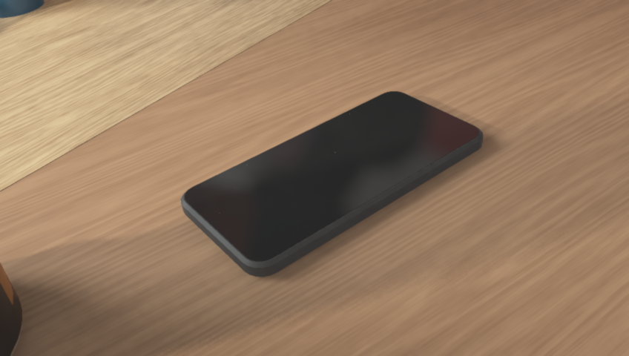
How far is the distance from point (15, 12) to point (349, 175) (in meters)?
0.375

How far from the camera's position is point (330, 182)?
279mm

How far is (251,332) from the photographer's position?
22.4 centimetres

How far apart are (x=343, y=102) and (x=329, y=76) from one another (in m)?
0.035

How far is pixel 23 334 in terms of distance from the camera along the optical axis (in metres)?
0.231

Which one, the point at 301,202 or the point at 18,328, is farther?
the point at 301,202

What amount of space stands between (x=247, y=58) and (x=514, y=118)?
181 millimetres

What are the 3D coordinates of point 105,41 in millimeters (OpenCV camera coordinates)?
(-154, -100, 453)

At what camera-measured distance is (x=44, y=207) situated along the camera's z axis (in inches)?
11.62

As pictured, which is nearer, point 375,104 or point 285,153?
point 285,153

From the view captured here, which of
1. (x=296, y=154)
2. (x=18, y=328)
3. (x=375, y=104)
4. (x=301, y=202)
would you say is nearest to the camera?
(x=18, y=328)

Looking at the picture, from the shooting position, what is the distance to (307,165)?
11.47 inches

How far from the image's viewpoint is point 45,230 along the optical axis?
0.921ft

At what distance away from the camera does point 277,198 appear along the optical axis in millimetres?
273

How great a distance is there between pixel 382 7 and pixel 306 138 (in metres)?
0.196

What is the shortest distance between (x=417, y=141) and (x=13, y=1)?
384mm

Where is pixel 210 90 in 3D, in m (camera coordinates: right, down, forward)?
(-0.064, -0.054, 0.379)

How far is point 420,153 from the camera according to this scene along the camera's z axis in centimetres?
29.2

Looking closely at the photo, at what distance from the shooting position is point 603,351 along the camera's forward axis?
205 mm

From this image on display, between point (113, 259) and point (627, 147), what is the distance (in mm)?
245

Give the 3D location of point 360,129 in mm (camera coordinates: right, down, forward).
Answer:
(24, -25, 313)

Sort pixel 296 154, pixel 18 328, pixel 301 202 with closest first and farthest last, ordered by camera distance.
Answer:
pixel 18 328 → pixel 301 202 → pixel 296 154

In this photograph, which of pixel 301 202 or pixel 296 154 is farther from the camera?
pixel 296 154
